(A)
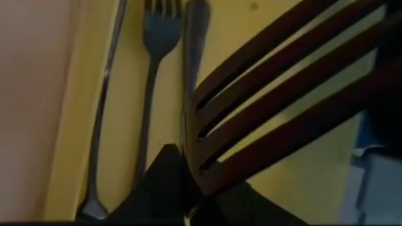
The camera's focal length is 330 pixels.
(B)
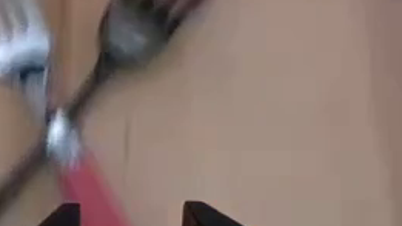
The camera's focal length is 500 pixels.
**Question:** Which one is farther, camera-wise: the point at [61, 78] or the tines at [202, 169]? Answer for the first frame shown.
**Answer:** The point at [61, 78].

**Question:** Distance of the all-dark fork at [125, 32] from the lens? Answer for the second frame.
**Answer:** 7.0 inches.

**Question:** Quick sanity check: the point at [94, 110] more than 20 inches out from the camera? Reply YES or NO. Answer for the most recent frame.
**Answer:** NO.

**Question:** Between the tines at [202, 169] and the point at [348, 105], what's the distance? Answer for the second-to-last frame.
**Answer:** 1.4 inches.

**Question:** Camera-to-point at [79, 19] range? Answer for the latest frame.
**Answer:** 7.5 inches.

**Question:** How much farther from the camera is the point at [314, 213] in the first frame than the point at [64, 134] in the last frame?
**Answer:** 5.9 inches.

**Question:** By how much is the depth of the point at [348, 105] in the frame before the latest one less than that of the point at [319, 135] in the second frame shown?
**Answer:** 4.6 inches.

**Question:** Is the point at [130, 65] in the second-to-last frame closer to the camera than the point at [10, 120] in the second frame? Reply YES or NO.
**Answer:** NO.

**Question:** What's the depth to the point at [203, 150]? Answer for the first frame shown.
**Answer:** 3.4 inches.

